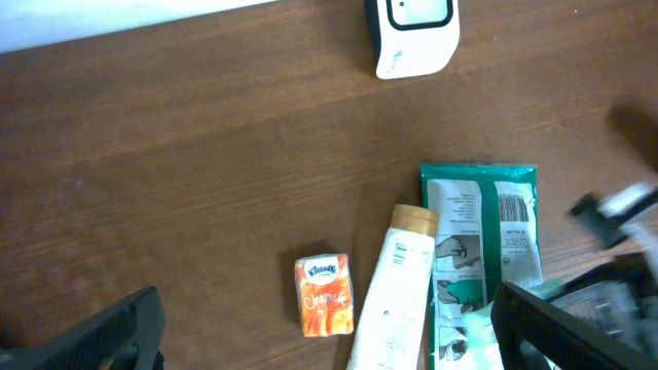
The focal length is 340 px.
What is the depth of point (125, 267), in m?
0.345
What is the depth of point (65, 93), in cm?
37.4
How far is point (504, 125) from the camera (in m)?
0.415
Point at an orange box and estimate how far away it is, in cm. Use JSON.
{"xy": [323, 281], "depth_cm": 33.6}
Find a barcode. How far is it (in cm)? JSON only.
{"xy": [512, 207], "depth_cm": 37.6}
